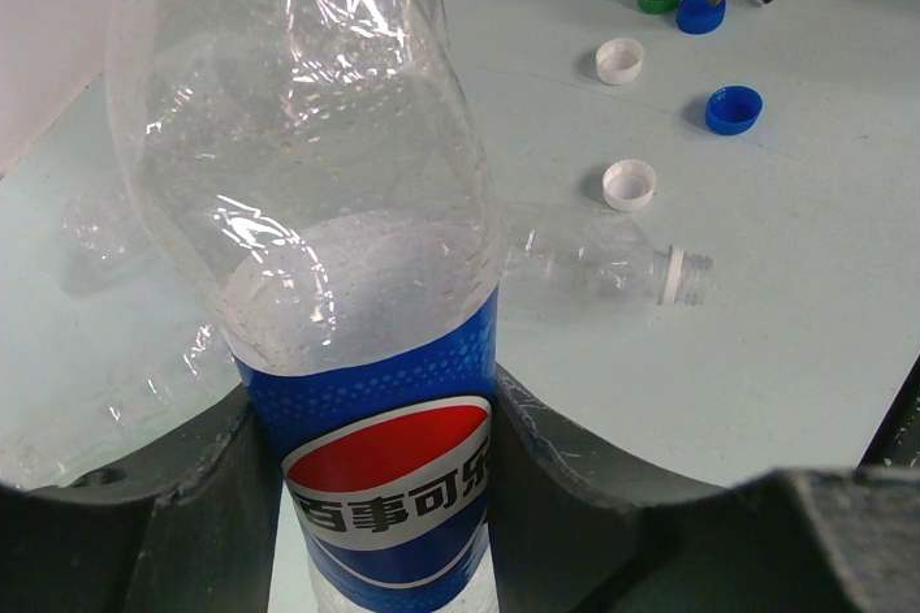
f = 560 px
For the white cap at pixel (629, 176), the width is 0.031 m.
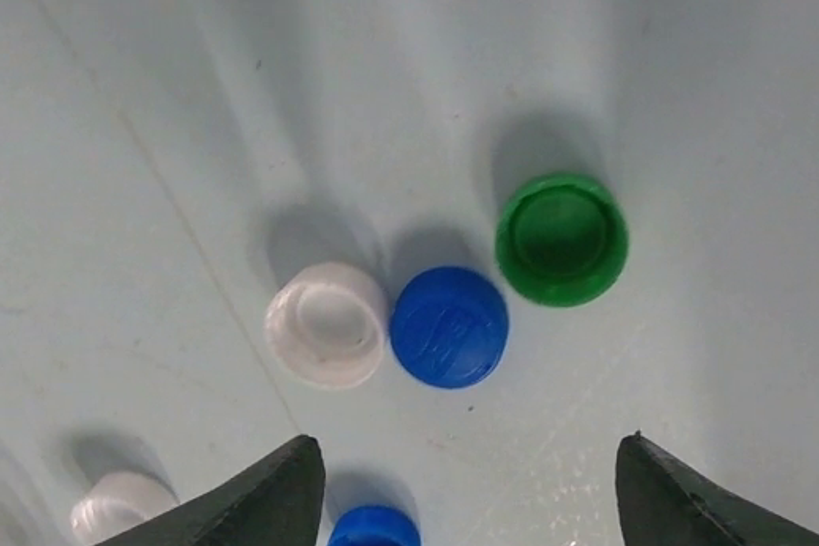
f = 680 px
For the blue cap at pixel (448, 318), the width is 0.030 m.
